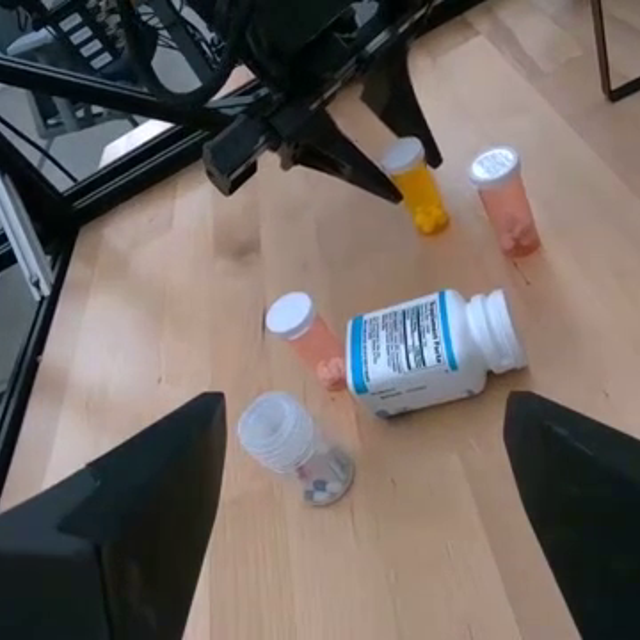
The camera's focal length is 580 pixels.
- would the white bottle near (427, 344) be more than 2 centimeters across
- yes
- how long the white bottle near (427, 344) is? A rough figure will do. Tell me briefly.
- Looks like 8 centimeters.
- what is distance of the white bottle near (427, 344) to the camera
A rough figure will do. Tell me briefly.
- 27 centimeters or so.
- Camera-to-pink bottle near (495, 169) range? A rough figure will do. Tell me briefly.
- 29 centimeters or so.
